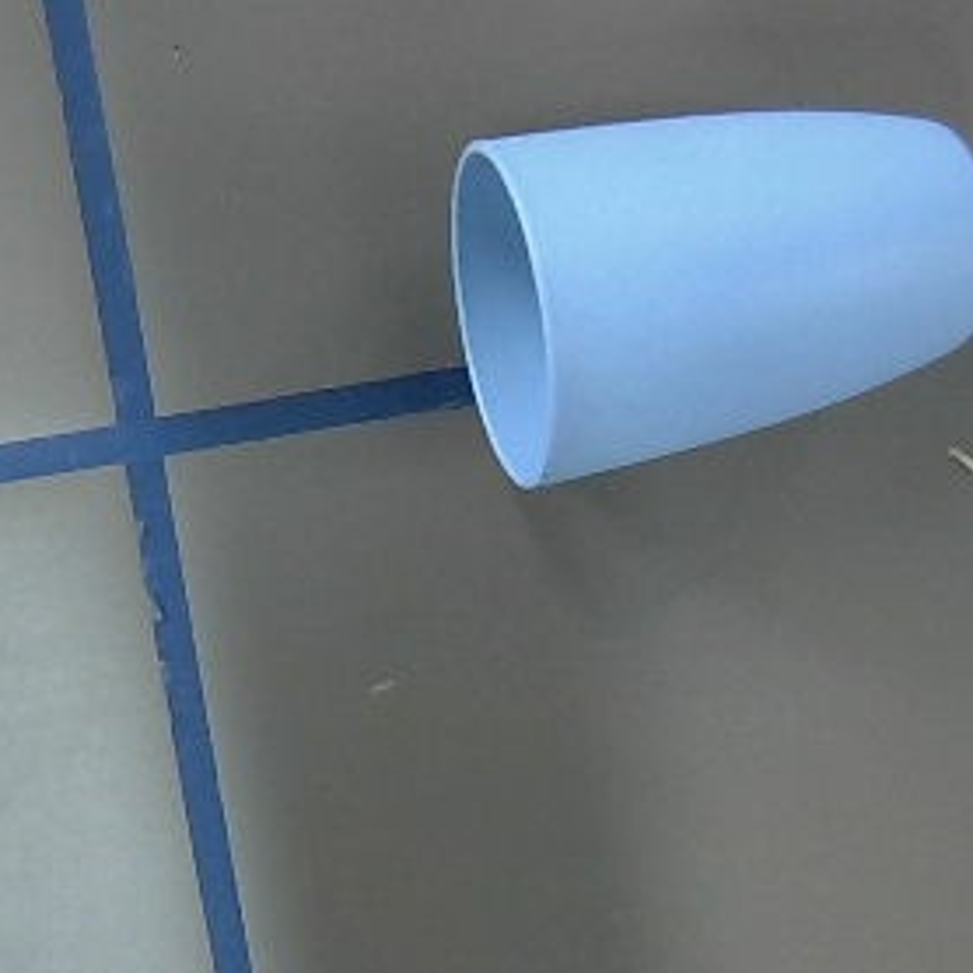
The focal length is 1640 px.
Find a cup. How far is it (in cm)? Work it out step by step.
Position in the image: (694, 281)
Edge pixels: (701, 115), (753, 429)
Size in pixels = √((753 - 701)² + (429 - 115)²) = 318 px
Real size ≈ 6.9 cm
Depth = focal length × real size / size in pixels = 1640 × 6.9 / 318 = 35.6 cm
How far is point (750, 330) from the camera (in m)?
0.341
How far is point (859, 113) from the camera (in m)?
0.401
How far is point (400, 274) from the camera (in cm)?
40.7
